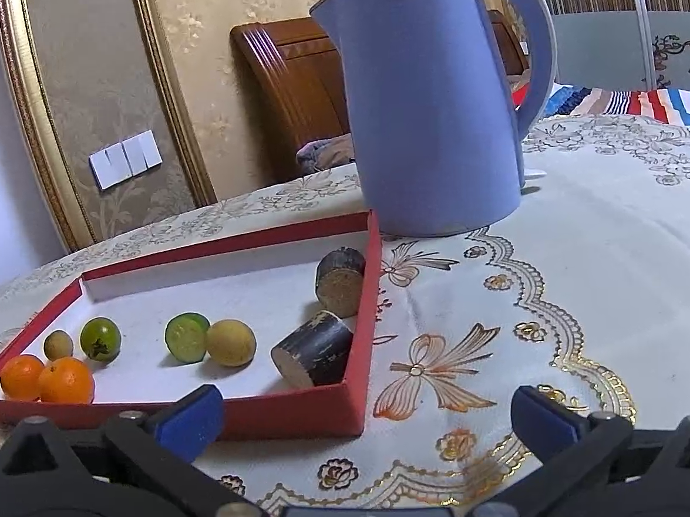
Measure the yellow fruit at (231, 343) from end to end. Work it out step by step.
Real span ≈ 2.8 cm
Edge pixels: (231, 319), (231, 367)
Apparent span = 367 - 319 = 48 px
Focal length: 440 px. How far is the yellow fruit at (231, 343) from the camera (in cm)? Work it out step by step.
Distance = focal length × real span / apparent span = 440 × 2.8 / 48 = 25.7 cm
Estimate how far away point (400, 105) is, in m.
0.326
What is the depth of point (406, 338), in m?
0.250
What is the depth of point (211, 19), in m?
1.025
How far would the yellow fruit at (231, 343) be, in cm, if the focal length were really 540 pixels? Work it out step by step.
Distance = focal length × real span / apparent span = 540 × 2.8 / 48 = 31.5 cm
